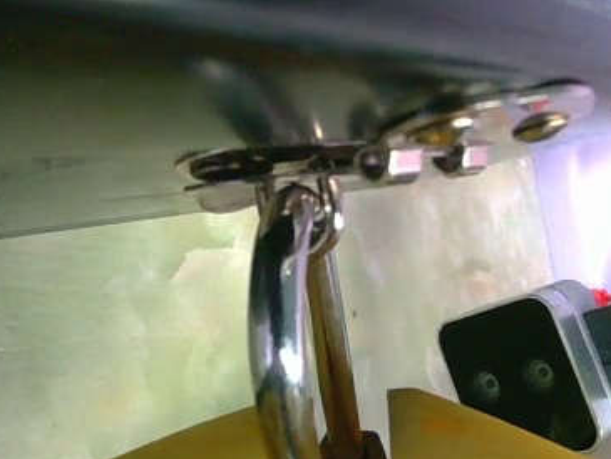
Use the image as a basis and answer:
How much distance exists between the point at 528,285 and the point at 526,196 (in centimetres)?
8.1

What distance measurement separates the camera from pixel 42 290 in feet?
0.430

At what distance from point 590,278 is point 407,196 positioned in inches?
14.05

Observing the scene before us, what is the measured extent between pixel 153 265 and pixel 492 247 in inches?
11.12

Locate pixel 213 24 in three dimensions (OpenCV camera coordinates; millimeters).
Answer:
(-5, -11, 34)

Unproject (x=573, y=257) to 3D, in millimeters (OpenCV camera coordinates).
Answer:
(243, 25, 589)

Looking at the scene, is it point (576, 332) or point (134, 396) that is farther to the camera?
point (576, 332)

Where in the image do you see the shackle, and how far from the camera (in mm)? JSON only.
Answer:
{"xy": [282, 340], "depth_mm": 49}

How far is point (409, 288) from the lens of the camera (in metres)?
0.278

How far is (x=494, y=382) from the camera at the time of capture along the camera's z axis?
18.7cm

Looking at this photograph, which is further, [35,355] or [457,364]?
[457,364]

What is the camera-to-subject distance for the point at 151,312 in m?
0.154

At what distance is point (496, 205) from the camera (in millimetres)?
421

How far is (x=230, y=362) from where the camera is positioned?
0.175 metres

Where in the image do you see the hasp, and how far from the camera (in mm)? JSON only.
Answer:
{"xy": [374, 159], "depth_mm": 65}

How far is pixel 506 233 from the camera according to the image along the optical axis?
0.429m

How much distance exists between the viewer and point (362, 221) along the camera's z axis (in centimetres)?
25.3

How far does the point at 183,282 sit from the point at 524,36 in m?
0.128
